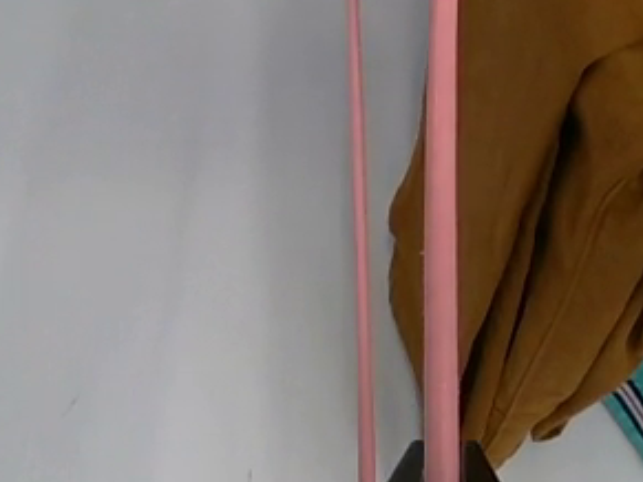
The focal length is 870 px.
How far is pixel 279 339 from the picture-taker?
536mm

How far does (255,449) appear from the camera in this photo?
19.67 inches

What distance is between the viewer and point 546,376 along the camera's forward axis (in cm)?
32.8

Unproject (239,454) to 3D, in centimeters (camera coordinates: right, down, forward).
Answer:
(-4.7, 12.3, 49.9)

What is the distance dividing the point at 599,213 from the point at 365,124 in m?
0.39

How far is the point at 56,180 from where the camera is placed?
612 millimetres

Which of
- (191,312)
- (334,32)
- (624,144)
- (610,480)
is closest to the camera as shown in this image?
(624,144)

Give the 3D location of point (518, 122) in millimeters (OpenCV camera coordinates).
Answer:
(63, -38, 276)

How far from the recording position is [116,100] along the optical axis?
0.64 meters

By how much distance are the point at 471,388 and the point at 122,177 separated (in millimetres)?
336

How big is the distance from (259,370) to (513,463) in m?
0.16

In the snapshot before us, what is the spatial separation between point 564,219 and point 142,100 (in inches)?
17.30

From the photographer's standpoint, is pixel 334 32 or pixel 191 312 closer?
pixel 191 312

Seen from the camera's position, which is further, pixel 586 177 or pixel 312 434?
pixel 312 434

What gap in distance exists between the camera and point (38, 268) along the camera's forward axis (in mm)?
577

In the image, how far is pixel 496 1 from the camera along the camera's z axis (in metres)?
0.31

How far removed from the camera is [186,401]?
520mm

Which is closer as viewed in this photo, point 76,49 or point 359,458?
point 359,458

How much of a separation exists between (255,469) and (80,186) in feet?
0.76

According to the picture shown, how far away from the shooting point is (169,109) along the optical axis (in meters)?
0.64

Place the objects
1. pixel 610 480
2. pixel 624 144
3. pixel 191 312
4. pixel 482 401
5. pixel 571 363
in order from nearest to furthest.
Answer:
pixel 624 144 → pixel 571 363 → pixel 482 401 → pixel 610 480 → pixel 191 312

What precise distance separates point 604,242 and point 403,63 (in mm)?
421

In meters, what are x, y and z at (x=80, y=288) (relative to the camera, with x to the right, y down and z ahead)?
(-0.148, 0.031, 0.567)
